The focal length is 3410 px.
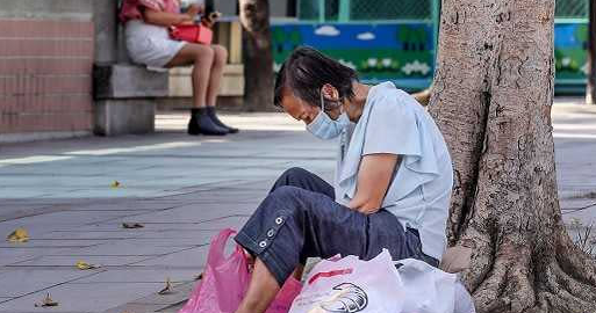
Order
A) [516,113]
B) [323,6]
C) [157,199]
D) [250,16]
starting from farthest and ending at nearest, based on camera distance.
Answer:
[323,6] > [250,16] > [157,199] > [516,113]

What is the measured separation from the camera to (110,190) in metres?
20.8

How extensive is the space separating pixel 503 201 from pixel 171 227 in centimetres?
477

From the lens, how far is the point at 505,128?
41.4 ft

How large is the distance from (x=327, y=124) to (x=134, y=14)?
17.8 meters

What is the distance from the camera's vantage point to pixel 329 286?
10575 mm

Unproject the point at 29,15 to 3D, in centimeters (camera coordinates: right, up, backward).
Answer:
(-221, 116, -2810)

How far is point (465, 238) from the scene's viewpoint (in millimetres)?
12716

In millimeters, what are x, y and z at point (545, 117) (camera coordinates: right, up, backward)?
(927, 146, -12767)

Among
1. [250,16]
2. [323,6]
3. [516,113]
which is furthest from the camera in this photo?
[323,6]

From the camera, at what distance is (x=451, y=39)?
12.8 m

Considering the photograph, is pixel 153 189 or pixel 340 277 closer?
pixel 340 277

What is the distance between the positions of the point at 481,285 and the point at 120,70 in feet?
55.1

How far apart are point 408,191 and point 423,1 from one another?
117 feet

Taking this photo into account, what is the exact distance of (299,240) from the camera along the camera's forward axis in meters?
10.8

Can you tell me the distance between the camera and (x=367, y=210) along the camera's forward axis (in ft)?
36.9

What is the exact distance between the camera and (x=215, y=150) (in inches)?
1062

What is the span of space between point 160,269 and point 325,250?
3.45m

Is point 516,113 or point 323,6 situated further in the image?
point 323,6

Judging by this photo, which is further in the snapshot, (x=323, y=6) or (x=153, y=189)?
(x=323, y=6)

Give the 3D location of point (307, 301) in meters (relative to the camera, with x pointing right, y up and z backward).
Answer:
(0.03, -0.45, -10.58)

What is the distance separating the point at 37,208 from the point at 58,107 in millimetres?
9738

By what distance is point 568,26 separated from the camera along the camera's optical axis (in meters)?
45.9
